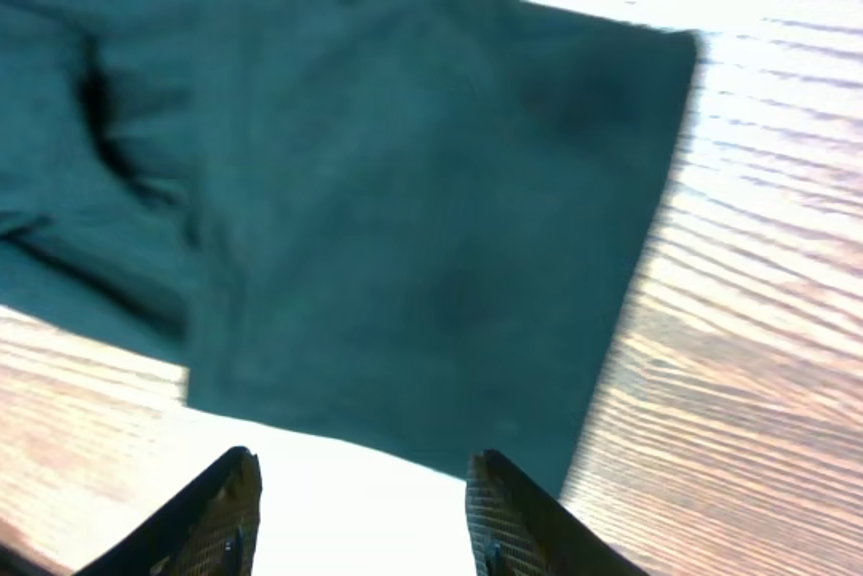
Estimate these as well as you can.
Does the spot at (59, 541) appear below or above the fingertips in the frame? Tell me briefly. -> The spot at (59, 541) appears below the fingertips in the frame.
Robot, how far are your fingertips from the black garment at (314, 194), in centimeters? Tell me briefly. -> roughly 16.2 cm
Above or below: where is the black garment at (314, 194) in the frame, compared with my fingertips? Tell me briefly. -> In the frame, the black garment at (314, 194) is above the fingertips.
